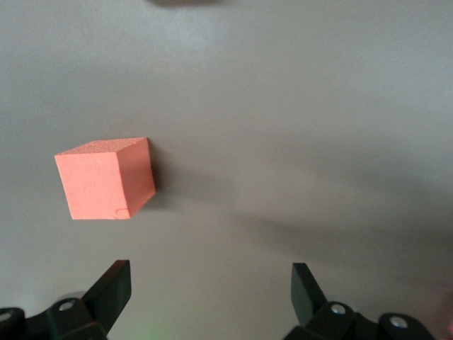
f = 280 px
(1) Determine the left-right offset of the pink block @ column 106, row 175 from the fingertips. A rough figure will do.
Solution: 4 in to the left
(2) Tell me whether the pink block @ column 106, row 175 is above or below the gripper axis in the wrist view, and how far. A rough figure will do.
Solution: 2 in up
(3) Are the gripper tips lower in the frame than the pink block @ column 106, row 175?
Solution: Yes
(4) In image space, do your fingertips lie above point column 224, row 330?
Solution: Yes
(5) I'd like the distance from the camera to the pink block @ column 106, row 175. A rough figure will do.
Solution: Approximately 9 in
